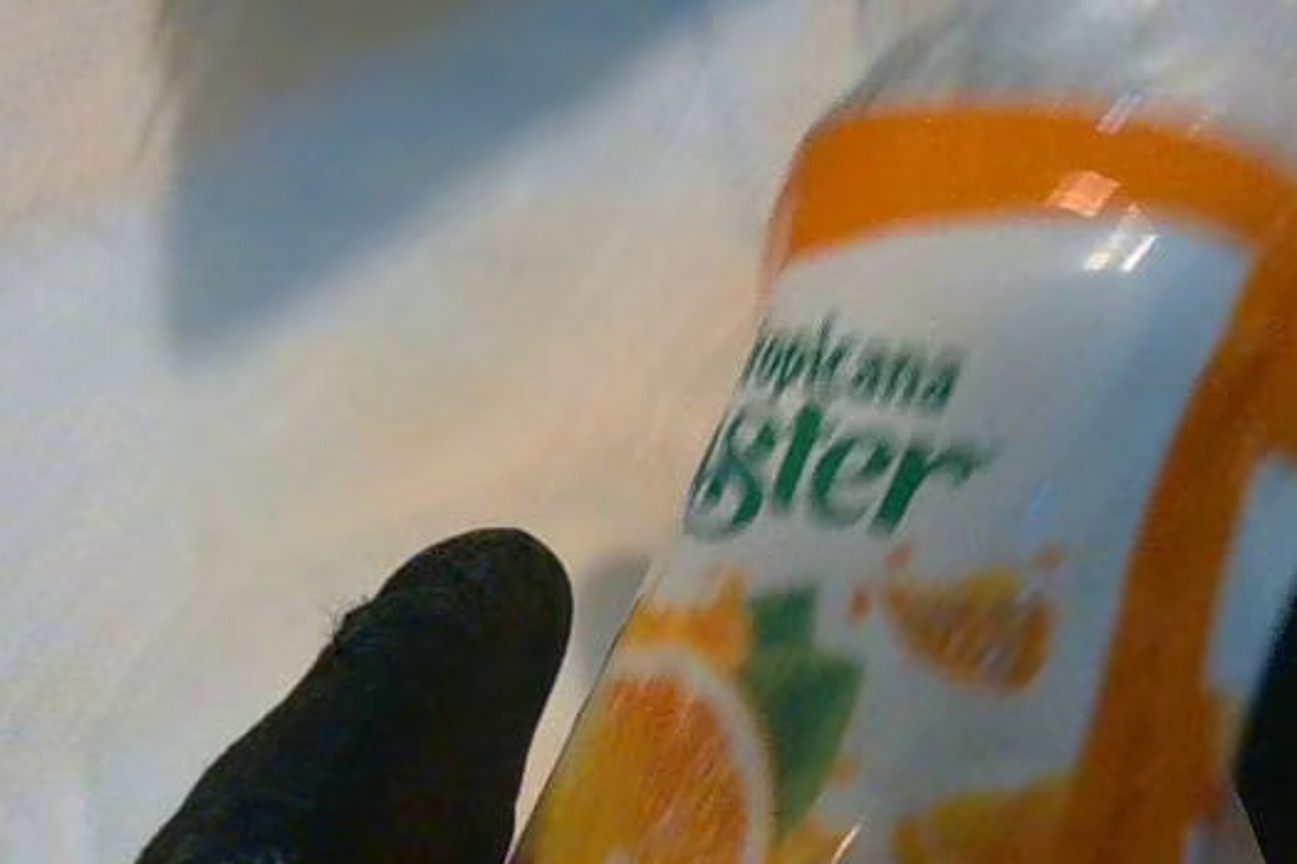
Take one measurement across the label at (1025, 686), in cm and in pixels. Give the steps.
Real size ≈ 4.8 cm
Edges: (655, 565), (1233, 754)
Apparent size = √((1233 - 655)² + (754 - 565)²) = 608 px
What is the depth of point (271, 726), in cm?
6.7
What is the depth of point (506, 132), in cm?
14.2
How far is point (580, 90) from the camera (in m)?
0.137
